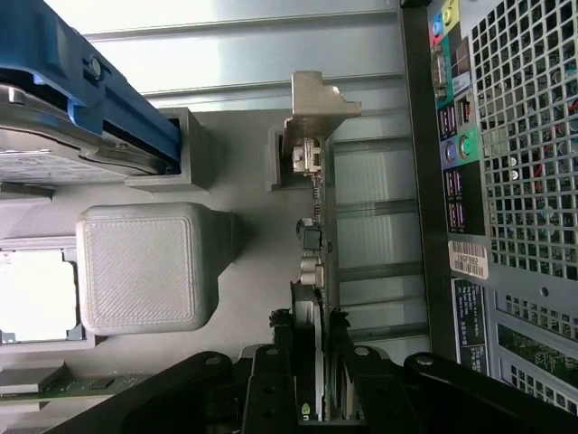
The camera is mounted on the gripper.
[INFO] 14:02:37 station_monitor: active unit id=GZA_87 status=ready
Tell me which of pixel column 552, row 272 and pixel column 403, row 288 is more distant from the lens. My answer is pixel column 403, row 288.
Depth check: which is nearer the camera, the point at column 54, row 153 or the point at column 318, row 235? It looks like the point at column 54, row 153 is nearer.
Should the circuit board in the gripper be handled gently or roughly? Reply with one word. Gently
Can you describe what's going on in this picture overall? A dark gripper reaches in from the bottom edge and appears to be holding a narrow circuit board with a metal bracket, seen edge-on. To the left, a rounded grey case and a blue-framed metal part sit on a grey surface. On the right is a computer chassis with a perforated metal panel and coloured ports.
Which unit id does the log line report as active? The log line reports the active unit id as GZA_87.
